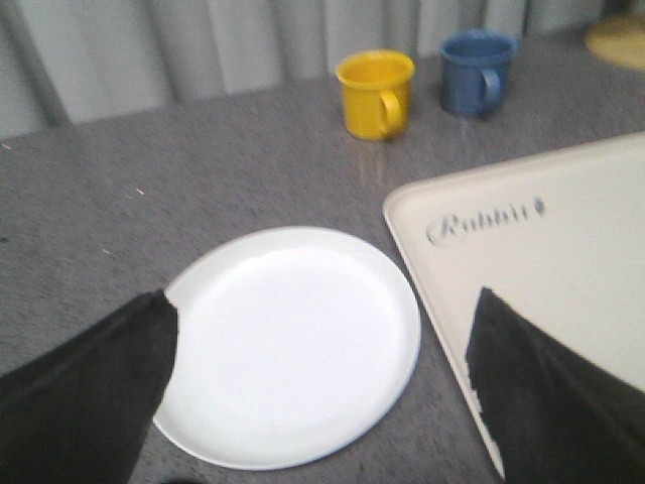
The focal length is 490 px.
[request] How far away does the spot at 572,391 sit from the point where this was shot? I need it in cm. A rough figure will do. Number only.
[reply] 8
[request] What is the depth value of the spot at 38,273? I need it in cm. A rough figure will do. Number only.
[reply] 43
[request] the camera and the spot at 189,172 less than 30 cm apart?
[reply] no
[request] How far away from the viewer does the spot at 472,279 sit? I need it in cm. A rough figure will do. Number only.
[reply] 37
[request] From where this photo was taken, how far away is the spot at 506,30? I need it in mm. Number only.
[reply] 670
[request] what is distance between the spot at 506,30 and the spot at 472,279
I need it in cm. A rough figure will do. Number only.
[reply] 45
